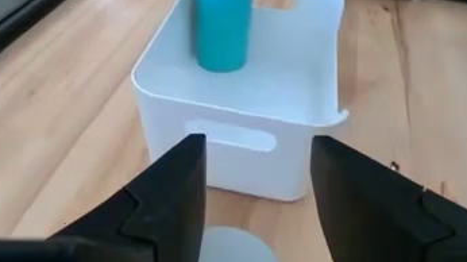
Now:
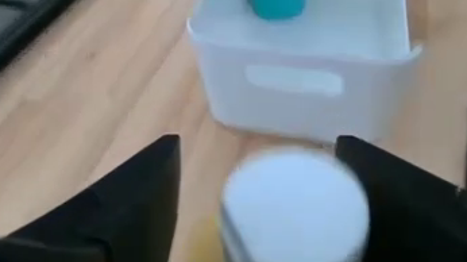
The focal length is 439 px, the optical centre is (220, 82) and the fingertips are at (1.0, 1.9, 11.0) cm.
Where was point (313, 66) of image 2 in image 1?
[250, 122]
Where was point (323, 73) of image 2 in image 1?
[259, 130]
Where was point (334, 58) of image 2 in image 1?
[270, 116]
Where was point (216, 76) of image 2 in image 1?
[157, 126]
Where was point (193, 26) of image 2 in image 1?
[136, 75]
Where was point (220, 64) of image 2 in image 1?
[161, 114]
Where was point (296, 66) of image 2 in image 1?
[234, 123]
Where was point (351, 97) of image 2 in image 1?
[283, 156]
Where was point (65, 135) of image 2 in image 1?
out of view
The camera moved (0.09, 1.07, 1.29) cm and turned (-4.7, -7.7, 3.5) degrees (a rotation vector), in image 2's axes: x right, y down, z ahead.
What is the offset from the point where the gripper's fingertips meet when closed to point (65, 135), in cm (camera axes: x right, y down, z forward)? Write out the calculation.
Same point in image 1: out of view, so can't triangulate
Depth by eye ≈ 31.6 cm
Right of the camera ≈ -11.3 cm
Down from the camera ≈ 3.9 cm
Offset = (right, down, depth) - fingertips = (-11.3, 3.9, 31.6) - (1.0, 1.9, 11.0) = (-12.3, 2.0, 20.6) cm
Between the fingers? no
